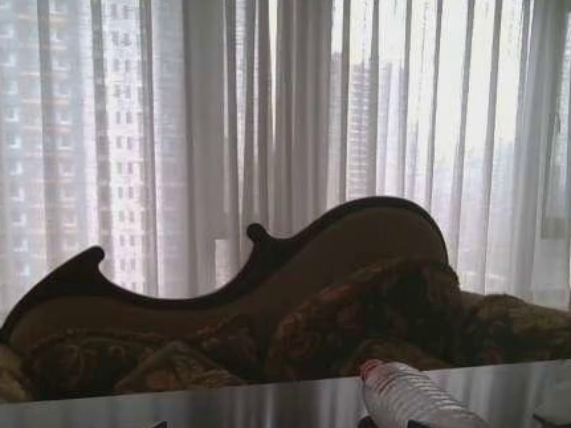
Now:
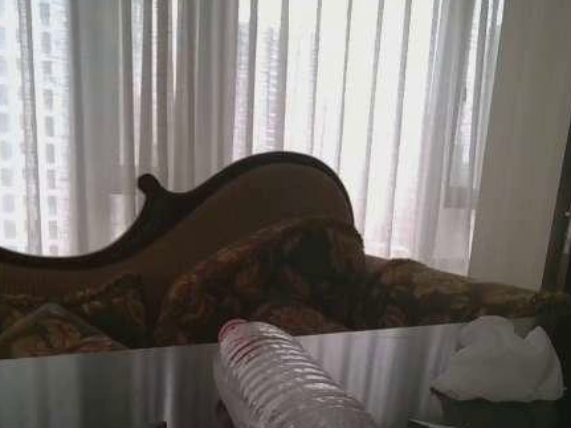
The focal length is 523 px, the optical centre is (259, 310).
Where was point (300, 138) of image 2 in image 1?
[391, 178]
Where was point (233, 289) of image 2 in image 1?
[336, 326]
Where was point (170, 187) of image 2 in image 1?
[271, 231]
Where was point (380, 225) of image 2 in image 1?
[474, 258]
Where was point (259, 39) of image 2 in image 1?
[350, 86]
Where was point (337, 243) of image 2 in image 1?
[433, 281]
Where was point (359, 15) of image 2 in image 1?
[447, 60]
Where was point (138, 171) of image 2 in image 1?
[242, 219]
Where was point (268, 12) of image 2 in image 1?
[358, 66]
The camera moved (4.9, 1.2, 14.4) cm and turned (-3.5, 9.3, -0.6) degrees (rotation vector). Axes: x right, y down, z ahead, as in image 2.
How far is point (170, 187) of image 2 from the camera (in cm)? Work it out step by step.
Match in image 1: (271, 231)
Lens distortion: small
With the camera's turn undone = (271, 231) rotated by (3.5, -9.3, 0.6) degrees = (186, 197)
Shift in x = 186 - 170 = 16 px
Pixels from centre = 186 - 259 = -73 px
Depth = (focal length * move right - pixels from centre * move ahead) / shift = (523 * 4.9 - (-73) * 14.4) / 16 = (2562.7 - (-1051.2)) / 16 = 3613.9 / 16 = 225.9 cm
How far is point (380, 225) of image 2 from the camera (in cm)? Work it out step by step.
Match in image 1: (474, 258)
Lens distortion: small
With the camera's turn undone = (474, 258) rotated by (3.5, -9.3, 0.6) degrees = (382, 231)
Shift in y = 231 - 225 = 6 px, too small to triangulate
Depth by eye ≈ 278.3 cm
